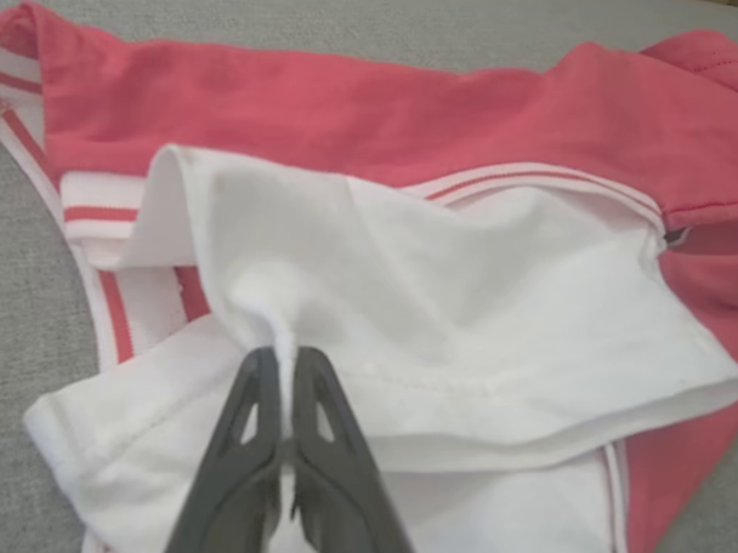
**Please tell me the depth of the point at column 504, row 288 as seen from the camera. A rough figure will do. Tell me briefly.**
About 15 centimetres.

**Give me the depth of the point at column 13, row 136. A rough figure will do. Tell me briefly.**
Around 16 centimetres.

**I want to know how far the white sleeve fabric seen at column 284, row 318 is from the camera. A rough figure will do. Tell me briefly.**
Maybe 11 centimetres.

**What's the depth to the point at column 88, row 540? A rough figure will do. Tell me briefly.**
Maybe 10 centimetres.

**is the point at column 135, row 216 further away than 7.6 centimetres from cam
True or false?**
True.

**what is distance of the point at column 135, row 477 to the camera
A rough figure will do. Answer in a sentence.**
Its depth is about 10 centimetres.

